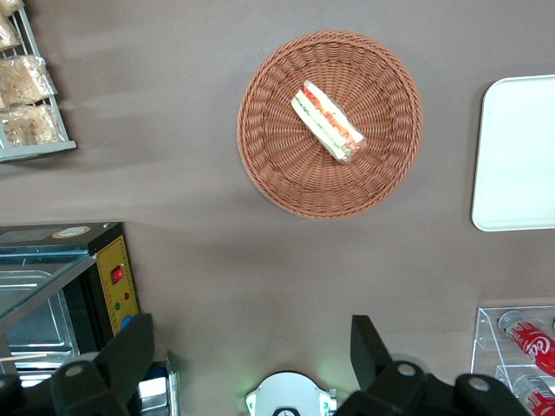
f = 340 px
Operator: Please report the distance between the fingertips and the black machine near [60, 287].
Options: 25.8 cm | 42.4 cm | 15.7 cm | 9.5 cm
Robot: 42.4 cm
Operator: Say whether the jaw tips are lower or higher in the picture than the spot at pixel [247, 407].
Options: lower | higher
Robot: higher
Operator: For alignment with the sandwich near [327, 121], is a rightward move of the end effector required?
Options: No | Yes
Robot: Yes
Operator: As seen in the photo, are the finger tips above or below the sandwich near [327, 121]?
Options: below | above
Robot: below
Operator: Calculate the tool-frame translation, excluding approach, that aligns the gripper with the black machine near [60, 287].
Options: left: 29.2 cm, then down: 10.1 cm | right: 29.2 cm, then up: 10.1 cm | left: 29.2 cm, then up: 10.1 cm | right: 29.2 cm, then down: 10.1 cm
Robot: left: 29.2 cm, then down: 10.1 cm
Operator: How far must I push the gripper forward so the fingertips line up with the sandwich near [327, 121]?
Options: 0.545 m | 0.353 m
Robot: 0.353 m
